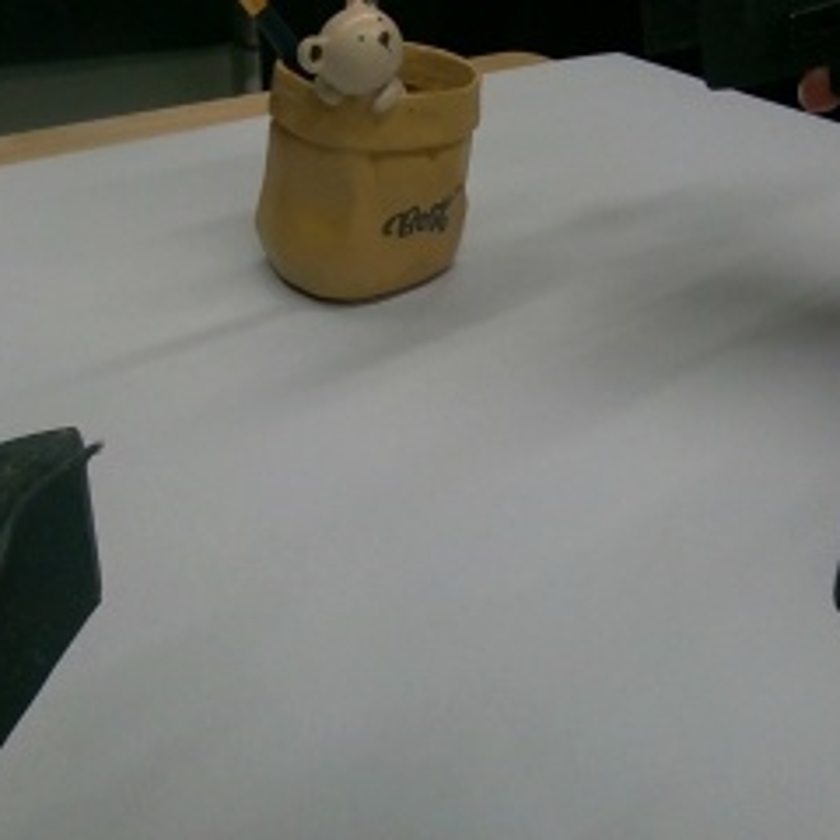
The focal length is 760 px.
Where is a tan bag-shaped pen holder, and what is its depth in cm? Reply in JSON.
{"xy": [358, 215], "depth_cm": 26.9}
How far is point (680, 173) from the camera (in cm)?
43.2
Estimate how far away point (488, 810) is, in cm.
15.1
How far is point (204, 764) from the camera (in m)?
0.154
